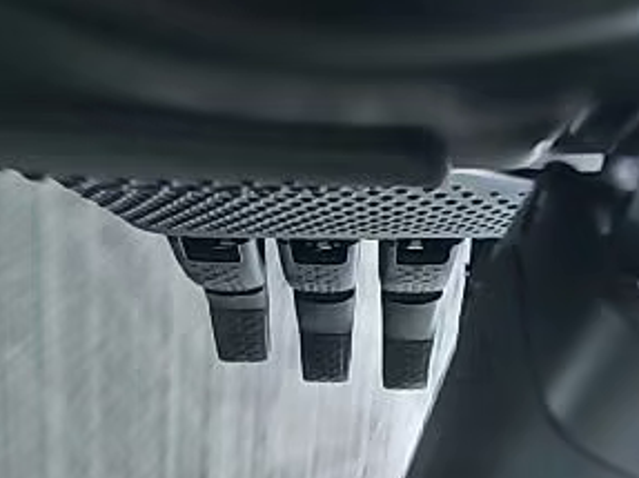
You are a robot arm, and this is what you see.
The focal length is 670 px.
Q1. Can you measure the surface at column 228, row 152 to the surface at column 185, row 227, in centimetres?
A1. About 5.9 cm

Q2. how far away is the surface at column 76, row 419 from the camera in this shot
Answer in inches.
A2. About 30.9 in

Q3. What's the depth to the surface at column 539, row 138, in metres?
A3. About 0.066 m

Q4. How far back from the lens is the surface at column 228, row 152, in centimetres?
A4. About 6.7 cm

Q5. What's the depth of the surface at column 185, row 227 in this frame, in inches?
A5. About 4.9 in

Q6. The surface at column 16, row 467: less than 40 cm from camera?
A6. No

